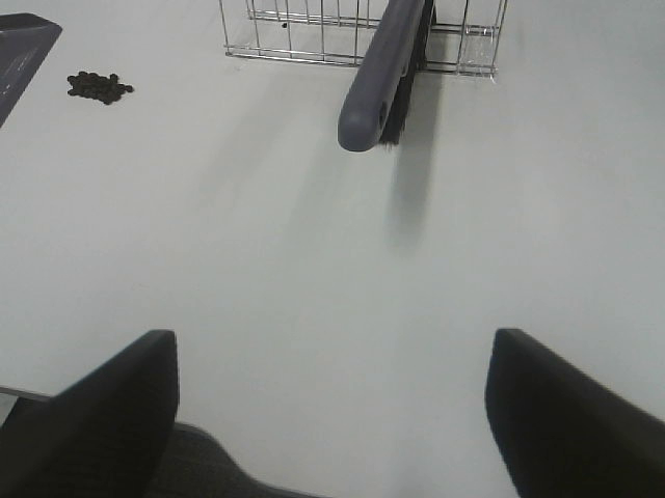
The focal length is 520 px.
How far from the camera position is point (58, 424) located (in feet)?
0.254

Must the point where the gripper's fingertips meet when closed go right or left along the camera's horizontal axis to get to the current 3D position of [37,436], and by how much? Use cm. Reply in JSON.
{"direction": "left", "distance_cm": 4.2}

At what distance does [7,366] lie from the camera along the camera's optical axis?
0.360 m

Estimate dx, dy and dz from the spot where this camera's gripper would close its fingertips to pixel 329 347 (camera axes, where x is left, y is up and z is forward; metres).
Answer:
(0.002, -0.050, 0.241)

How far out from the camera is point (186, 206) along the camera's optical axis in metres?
0.445

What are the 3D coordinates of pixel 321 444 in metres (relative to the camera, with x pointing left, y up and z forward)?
(0.007, -0.132, 0.323)

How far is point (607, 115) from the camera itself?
0.503m

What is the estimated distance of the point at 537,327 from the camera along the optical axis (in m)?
0.368

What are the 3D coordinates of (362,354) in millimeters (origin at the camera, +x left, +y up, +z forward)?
(-20, -85, 358)

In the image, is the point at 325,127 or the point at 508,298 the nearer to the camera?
the point at 508,298

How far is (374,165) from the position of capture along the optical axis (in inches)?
18.50

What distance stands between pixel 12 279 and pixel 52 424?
1.264 feet

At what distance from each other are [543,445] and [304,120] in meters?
0.447

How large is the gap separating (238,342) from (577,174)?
0.320 meters

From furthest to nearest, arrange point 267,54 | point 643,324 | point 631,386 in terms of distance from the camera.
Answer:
1. point 267,54
2. point 643,324
3. point 631,386

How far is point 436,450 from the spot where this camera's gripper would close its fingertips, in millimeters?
232

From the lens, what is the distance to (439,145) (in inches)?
19.08

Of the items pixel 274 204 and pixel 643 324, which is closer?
pixel 643 324

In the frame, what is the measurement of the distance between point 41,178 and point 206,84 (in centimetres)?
18.6

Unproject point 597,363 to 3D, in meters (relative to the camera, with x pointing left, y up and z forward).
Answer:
(-0.177, -0.089, 0.350)

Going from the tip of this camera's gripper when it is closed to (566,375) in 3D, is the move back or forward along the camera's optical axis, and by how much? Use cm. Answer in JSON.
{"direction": "back", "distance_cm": 2.5}

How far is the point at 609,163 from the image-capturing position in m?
0.464

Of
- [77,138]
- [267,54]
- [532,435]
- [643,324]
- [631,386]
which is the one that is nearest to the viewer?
[532,435]

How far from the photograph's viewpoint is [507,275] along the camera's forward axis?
1.295 feet

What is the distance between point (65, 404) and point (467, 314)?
324 mm

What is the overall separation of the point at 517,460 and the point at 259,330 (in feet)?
0.925

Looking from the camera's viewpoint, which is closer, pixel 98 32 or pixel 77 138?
pixel 77 138
